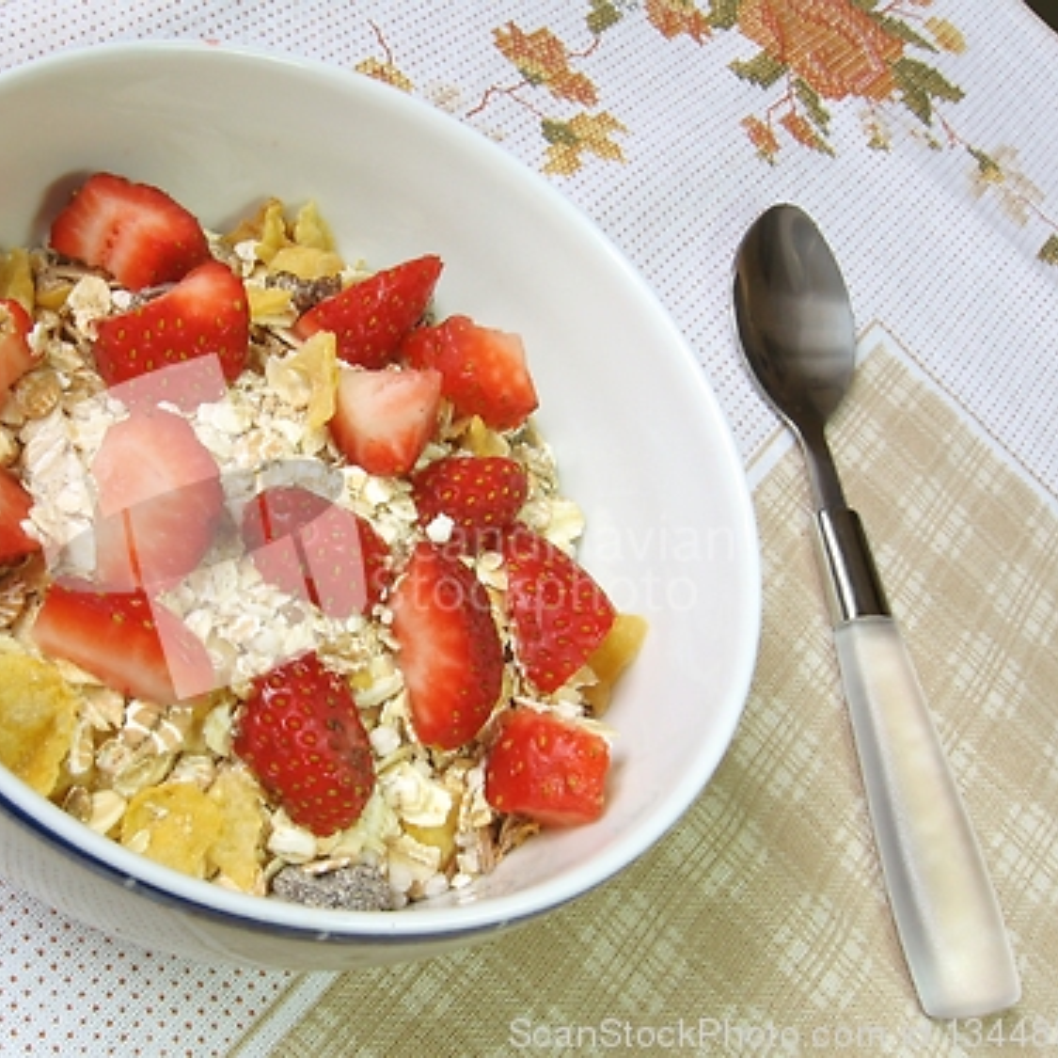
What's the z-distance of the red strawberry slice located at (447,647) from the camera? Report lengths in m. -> Looks like 0.295 meters.
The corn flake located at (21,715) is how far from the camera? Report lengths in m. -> I'd estimate 0.273 meters.
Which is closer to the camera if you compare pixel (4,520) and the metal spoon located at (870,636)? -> Closer: pixel (4,520)
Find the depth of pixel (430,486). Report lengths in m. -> 0.314 meters.
